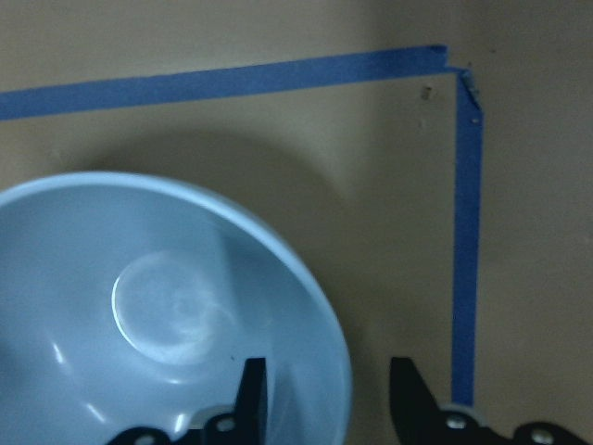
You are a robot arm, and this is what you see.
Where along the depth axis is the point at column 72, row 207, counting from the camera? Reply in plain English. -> Roughly 5.6 inches.
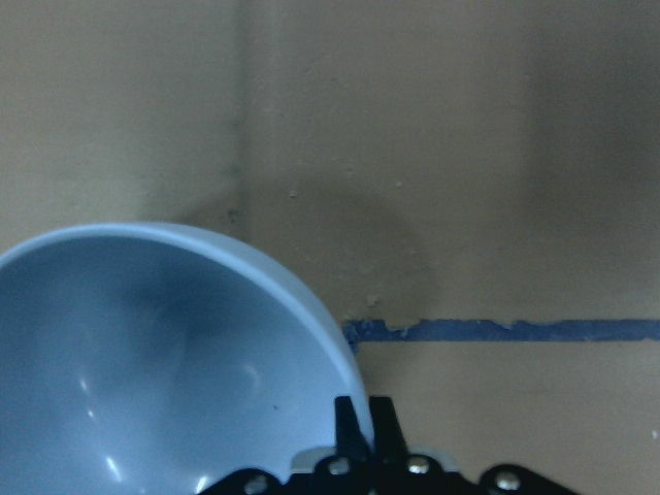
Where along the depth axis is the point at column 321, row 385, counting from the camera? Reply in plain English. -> Roughly 7.2 inches.
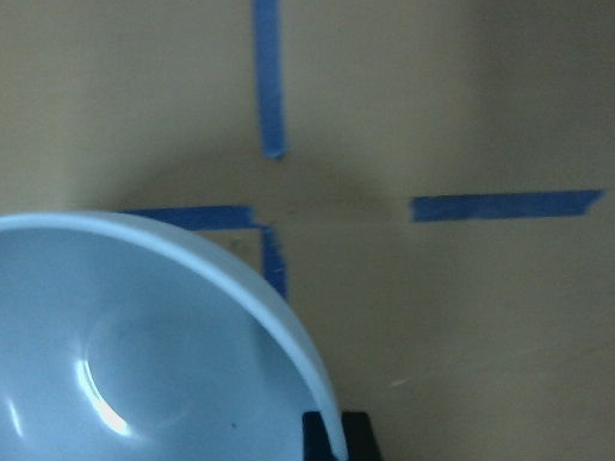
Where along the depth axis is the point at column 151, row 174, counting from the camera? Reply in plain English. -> Roughly 9.1 inches.
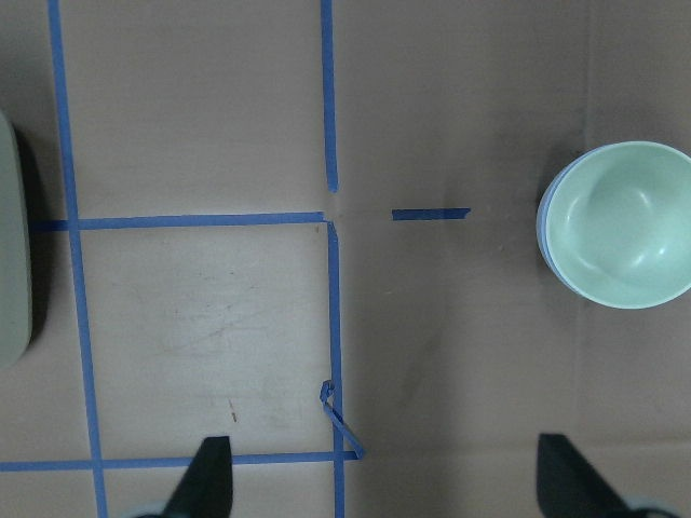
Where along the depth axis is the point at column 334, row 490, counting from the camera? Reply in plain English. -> Roughly 20.0 inches.
